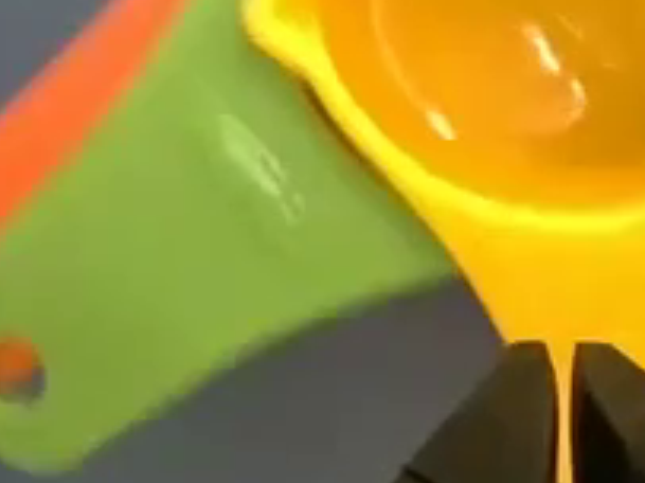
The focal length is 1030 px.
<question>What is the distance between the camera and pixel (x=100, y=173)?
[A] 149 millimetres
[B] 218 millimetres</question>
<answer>A</answer>
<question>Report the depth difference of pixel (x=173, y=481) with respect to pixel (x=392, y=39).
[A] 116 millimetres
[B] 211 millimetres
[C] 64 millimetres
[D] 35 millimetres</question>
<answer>C</answer>
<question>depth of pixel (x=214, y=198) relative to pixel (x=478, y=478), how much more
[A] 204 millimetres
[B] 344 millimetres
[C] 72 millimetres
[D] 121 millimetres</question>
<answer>C</answer>
